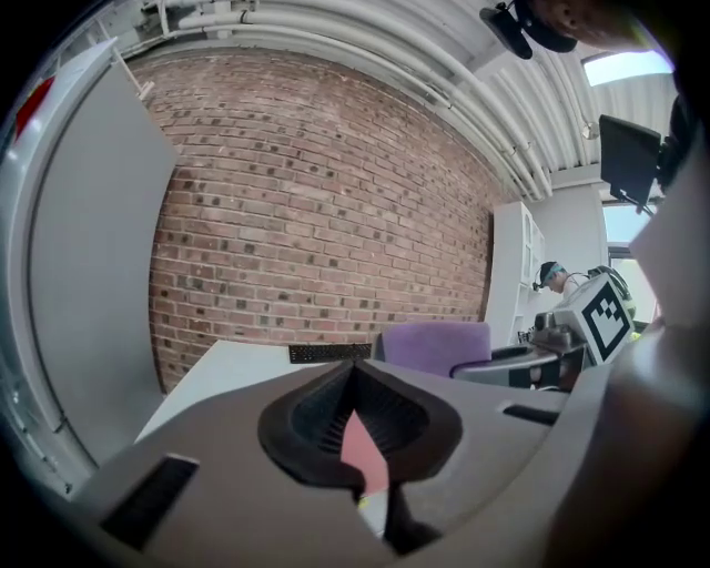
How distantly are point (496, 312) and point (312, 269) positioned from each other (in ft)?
4.717

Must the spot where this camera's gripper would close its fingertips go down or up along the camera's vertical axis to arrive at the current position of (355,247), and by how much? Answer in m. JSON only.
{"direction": "up", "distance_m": 0.219}

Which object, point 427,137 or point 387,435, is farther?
point 427,137

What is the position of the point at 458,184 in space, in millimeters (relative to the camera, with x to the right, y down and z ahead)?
(813, -757, 1059)

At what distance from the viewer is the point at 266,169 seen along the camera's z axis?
600 mm

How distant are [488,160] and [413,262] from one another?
1691 mm

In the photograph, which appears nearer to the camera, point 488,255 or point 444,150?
point 444,150

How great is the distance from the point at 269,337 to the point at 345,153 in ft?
3.142

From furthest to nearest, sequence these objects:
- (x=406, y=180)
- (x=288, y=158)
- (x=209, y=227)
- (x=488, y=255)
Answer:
(x=488, y=255) > (x=406, y=180) > (x=288, y=158) > (x=209, y=227)

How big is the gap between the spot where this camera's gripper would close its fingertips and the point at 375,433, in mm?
48

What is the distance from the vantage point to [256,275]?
2.088 ft

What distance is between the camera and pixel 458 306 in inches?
44.80

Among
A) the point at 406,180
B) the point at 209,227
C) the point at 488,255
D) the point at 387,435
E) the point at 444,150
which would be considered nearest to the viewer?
the point at 387,435

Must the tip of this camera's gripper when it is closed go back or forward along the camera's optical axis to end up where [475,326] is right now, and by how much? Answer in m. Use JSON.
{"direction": "forward", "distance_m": 0.042}

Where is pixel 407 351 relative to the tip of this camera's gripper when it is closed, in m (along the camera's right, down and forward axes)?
(0.048, 0.018, 0.051)

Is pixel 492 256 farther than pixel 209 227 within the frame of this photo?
Yes

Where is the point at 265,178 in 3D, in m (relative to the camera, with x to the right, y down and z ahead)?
(-0.378, -0.451, 0.604)

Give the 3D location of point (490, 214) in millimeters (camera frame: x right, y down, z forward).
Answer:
(1314, -650, 1270)

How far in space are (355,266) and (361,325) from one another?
0.984 feet

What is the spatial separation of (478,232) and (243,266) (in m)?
1.647

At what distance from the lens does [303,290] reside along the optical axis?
714 millimetres

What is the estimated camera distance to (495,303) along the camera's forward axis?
113.4cm

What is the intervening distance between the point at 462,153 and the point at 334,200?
1.307m

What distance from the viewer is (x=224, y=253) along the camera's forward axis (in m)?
0.578

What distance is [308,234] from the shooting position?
70.2 cm

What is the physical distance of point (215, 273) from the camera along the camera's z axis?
57.0 centimetres

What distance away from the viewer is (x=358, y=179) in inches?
29.99
